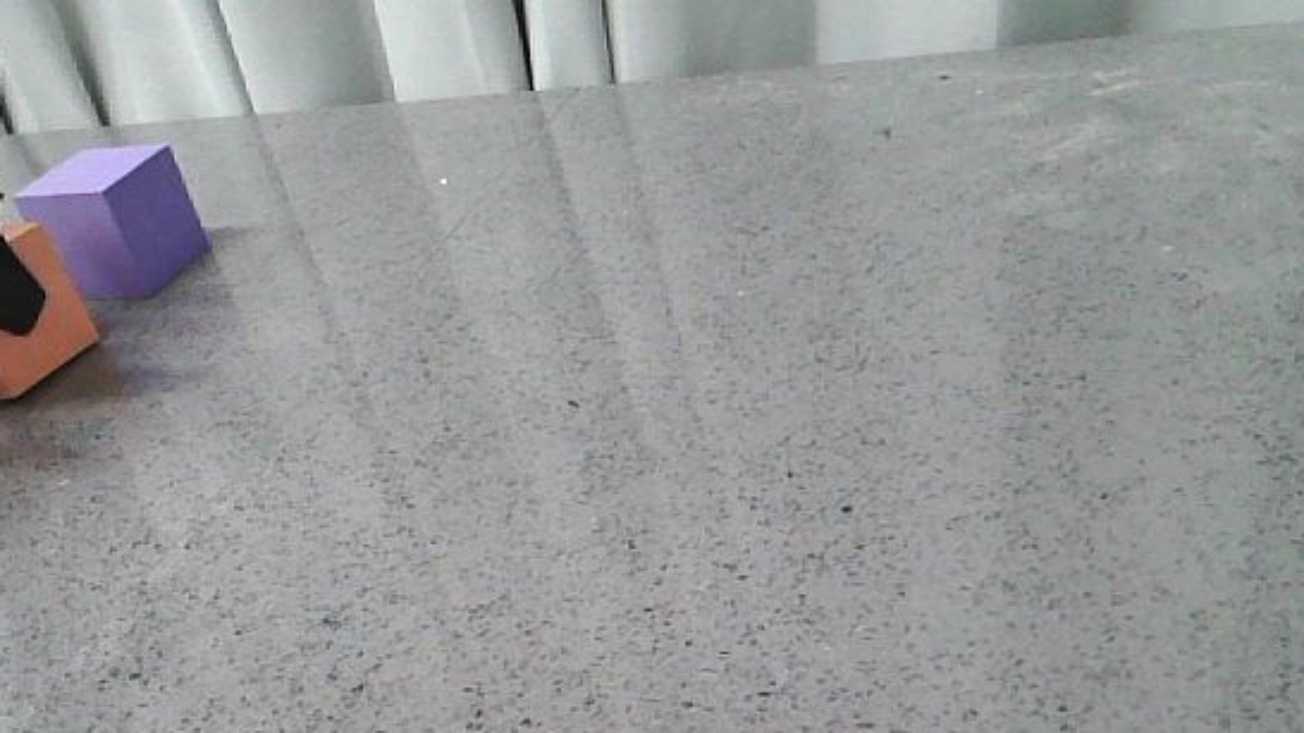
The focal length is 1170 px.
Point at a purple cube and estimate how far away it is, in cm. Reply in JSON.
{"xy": [115, 206], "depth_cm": 60.4}
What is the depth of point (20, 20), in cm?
86.3
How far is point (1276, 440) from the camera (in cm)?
34.0
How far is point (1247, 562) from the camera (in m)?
0.306
